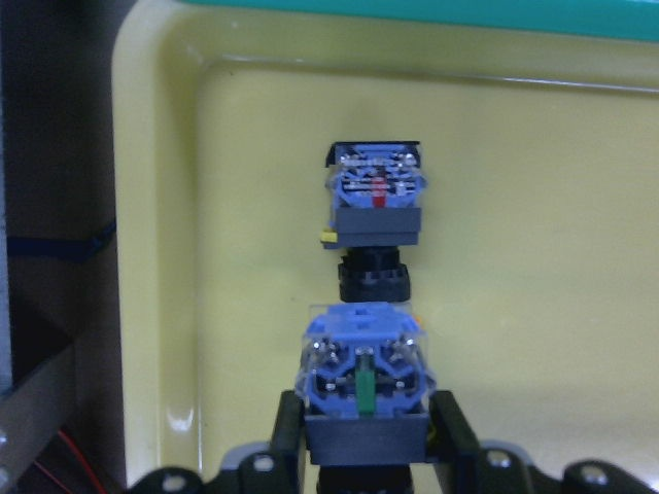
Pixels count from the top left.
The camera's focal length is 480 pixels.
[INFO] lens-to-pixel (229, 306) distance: 0.210 metres
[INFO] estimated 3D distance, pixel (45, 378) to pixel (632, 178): 0.262 metres
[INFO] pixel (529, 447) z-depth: 0.235 metres
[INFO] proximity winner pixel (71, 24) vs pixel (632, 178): pixel (71, 24)
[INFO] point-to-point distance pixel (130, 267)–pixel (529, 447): 0.204 metres
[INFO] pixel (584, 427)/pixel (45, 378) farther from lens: pixel (584, 427)
